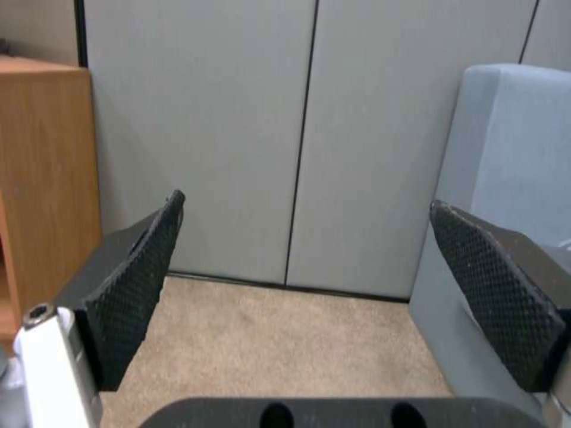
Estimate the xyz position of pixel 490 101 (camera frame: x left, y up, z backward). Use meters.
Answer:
(-0.435, 0.181, -0.601)

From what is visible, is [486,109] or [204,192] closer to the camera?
[486,109]

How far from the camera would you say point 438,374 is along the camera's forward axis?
2.269 ft

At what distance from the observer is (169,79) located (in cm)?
71.3

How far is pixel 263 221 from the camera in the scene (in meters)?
0.828

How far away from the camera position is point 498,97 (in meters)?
0.589

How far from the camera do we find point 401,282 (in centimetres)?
87.4

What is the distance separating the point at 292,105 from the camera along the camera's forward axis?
0.742 m

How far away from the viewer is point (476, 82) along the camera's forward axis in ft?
2.117

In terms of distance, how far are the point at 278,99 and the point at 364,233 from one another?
1.229 ft

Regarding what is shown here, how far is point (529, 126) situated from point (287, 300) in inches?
25.57

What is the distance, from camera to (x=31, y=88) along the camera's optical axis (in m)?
0.517

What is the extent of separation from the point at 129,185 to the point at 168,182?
0.105 meters

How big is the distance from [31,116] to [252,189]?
0.470m

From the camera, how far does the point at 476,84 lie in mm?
645

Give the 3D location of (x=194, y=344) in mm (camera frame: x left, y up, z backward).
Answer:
(205, -219, -655)

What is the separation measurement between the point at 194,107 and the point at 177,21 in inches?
6.00

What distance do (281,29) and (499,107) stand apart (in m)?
0.496

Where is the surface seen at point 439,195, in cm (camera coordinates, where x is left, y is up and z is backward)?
(-42.1, 4.1, -78.2)

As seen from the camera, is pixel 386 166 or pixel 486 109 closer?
pixel 486 109
